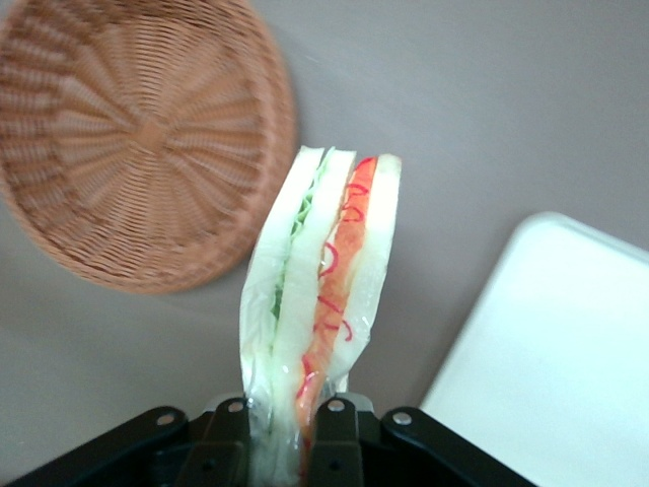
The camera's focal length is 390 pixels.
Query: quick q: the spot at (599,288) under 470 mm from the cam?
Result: Yep.
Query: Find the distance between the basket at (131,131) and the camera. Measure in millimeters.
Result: 388 mm.
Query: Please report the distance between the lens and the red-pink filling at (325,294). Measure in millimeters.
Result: 131 mm.
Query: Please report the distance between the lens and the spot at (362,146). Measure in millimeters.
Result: 377 mm.
